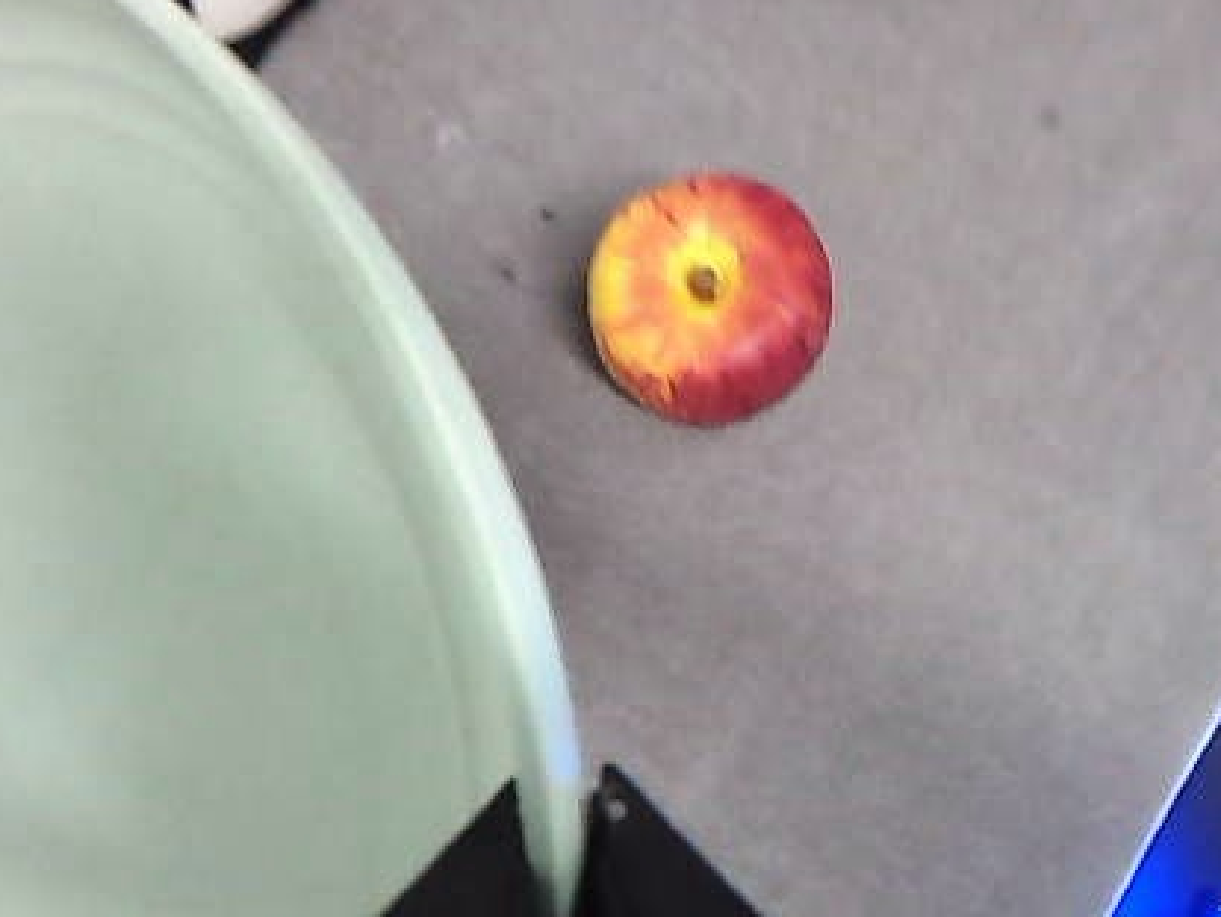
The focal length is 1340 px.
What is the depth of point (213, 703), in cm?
17.0
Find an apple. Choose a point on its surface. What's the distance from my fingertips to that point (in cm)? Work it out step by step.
Where the fingertips would meet: pixel (567, 812), depth ≈ 13.3 cm
Apple: pixel (712, 281), depth ≈ 37.5 cm
Forward = object depth - fingertip depth = 37.5 - 13.3 = 24.2 cm
Right of the fingertips ≈ 4.0 cm
Down from the fingertips ≈ -10.0 cm
Straight-line distance = √(forward² + right² + down²) = √(24.2² + 4.0² + (-10.0)²) = 26.5 cm
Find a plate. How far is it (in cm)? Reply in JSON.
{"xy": [84, 626], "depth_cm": 18.1}
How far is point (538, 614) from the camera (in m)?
0.109
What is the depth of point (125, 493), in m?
0.169
